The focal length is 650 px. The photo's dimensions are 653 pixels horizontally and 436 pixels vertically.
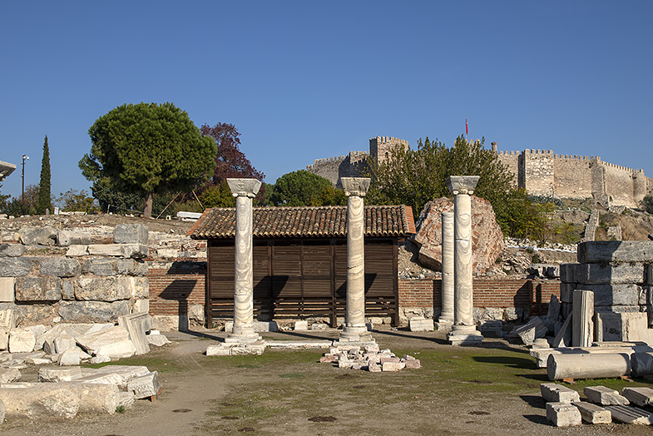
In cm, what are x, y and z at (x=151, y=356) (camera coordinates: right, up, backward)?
(-411, -329, -1556)

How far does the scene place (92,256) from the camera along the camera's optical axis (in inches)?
694

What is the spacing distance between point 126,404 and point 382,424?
4.00m

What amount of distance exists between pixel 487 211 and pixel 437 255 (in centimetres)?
308

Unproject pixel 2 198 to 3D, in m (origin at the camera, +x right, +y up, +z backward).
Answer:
(-25.82, 1.52, -53.55)

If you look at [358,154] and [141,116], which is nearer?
[141,116]

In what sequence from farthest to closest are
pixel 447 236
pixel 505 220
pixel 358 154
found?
pixel 358 154, pixel 505 220, pixel 447 236

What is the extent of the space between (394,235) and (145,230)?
8.66m

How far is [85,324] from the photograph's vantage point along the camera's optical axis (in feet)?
54.9

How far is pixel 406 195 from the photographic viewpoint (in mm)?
39468

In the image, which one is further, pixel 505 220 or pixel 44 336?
pixel 505 220

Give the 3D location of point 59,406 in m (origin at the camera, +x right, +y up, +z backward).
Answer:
(-3.65, -2.59, -9.10)

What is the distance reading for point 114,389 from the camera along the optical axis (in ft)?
31.9

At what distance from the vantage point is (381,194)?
4028cm

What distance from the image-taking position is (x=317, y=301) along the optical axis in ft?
74.6

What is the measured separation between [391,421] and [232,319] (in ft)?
47.9

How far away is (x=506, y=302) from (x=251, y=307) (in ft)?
27.9

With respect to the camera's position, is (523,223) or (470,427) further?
(523,223)

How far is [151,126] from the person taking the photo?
45555mm

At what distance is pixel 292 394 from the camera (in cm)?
1065

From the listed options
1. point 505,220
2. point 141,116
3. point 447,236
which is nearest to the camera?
point 447,236

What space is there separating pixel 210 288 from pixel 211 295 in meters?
0.27

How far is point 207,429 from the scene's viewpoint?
337 inches
